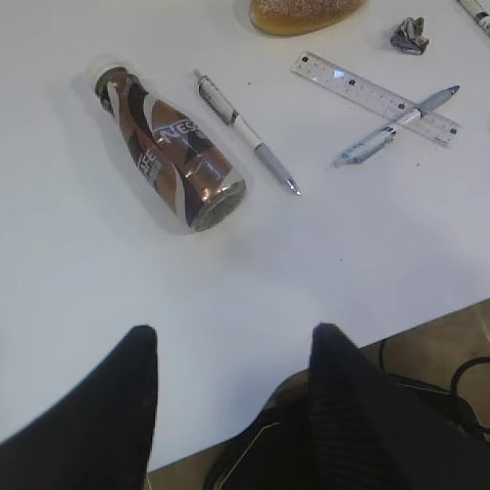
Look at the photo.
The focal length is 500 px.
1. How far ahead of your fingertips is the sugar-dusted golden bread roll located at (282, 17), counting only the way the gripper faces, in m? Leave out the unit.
0.389
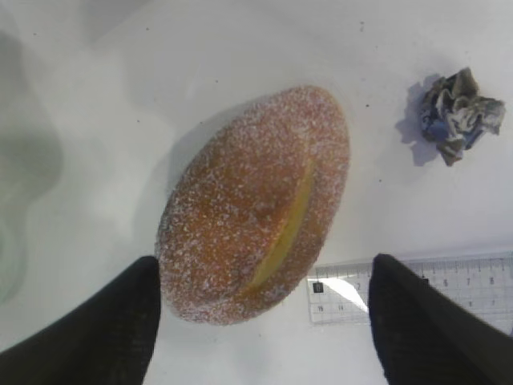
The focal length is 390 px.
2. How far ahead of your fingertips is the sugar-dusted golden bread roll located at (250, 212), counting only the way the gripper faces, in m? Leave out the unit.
0.022
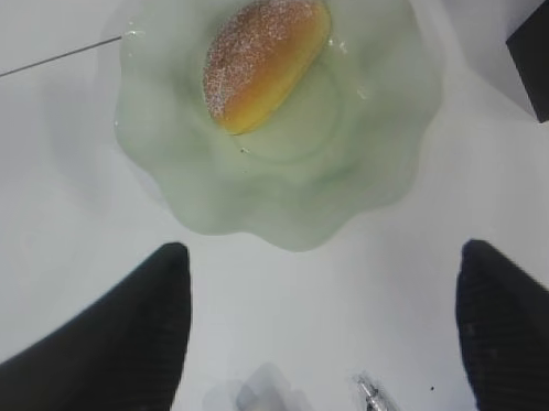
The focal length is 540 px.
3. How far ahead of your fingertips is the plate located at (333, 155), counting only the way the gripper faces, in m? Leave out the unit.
0.276
